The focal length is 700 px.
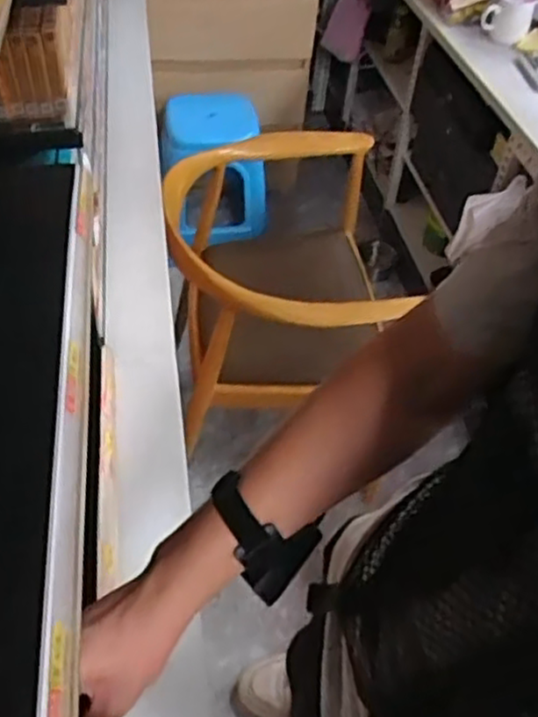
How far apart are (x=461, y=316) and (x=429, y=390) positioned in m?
0.064

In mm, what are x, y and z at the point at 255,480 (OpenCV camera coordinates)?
(-10, 87, 524)

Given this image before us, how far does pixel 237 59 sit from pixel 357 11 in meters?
0.404

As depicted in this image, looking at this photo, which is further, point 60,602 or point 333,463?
point 333,463

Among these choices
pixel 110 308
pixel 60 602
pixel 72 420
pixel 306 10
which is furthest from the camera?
pixel 306 10

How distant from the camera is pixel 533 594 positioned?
12.69 inches

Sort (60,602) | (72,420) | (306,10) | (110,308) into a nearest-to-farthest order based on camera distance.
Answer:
(60,602)
(72,420)
(110,308)
(306,10)

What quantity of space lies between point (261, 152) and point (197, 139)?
1.742 feet

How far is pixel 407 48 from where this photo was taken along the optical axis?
6.241ft

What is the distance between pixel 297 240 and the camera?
5.237ft

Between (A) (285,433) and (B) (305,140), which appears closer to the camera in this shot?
(A) (285,433)

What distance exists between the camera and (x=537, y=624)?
0.314 meters

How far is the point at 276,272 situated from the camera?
5.184ft

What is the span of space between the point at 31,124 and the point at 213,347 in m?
0.678

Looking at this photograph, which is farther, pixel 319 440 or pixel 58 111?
pixel 58 111

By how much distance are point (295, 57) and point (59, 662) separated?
5.841ft

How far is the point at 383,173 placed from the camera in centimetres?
209.6

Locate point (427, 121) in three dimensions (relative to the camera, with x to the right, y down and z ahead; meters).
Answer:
(0.388, -0.579, 1.656)

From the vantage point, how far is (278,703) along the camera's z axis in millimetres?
1391

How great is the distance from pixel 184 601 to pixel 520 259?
1.083 ft

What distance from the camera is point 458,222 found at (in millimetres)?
1512

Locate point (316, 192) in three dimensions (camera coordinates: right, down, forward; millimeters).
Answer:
(153, -538, 2206)

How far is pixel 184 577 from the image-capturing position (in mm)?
524
